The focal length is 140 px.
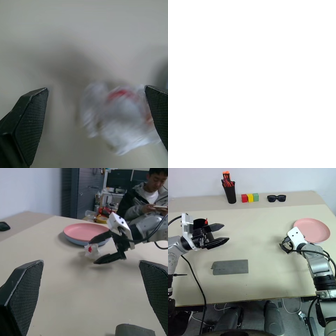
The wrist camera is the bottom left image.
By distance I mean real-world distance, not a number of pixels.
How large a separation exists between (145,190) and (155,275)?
1.33 meters

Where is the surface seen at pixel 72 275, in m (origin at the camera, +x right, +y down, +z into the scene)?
(-0.028, 0.059, 0.345)

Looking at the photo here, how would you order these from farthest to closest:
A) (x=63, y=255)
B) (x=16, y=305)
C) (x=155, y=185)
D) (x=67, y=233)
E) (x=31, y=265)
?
(x=155, y=185) → (x=67, y=233) → (x=63, y=255) → (x=31, y=265) → (x=16, y=305)

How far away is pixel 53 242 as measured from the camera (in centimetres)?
49.9

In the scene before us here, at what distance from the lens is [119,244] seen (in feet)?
1.20

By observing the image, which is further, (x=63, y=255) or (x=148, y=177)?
(x=148, y=177)

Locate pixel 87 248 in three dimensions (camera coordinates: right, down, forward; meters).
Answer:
(0.009, -0.010, 0.419)

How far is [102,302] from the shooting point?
0.909ft

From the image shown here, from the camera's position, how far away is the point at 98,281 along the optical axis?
1.097 feet

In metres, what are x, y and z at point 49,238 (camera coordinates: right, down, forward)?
(-0.130, -0.050, 0.524)

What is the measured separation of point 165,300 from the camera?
73 mm

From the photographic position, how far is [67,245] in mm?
488

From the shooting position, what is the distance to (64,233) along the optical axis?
50.8 centimetres

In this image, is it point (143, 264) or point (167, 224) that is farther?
point (167, 224)

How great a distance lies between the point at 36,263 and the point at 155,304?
77 millimetres

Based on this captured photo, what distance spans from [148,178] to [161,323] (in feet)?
4.20

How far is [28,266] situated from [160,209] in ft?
3.45

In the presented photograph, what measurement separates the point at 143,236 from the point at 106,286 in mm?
164

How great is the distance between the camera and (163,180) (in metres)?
1.04

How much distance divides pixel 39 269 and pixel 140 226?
33.7 centimetres

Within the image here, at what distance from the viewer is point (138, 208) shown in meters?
1.18

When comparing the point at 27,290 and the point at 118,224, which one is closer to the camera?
the point at 27,290

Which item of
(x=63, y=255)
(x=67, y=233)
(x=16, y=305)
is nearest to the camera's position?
(x=16, y=305)
